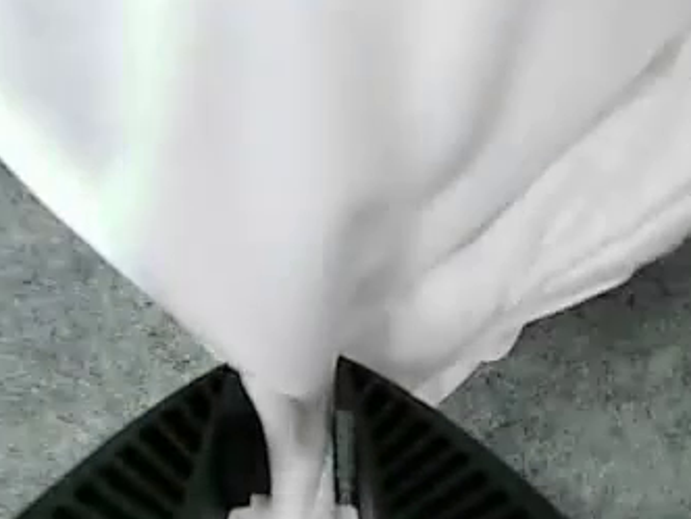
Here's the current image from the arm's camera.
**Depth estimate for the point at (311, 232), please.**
roughly 14.5 cm

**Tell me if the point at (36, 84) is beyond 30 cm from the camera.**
no

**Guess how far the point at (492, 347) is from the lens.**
roughly 17.0 cm

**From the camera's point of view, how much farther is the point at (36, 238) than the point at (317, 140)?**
roughly 6.8 cm

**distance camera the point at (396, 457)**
roughly 11.0 cm

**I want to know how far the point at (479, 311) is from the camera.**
roughly 16.1 cm

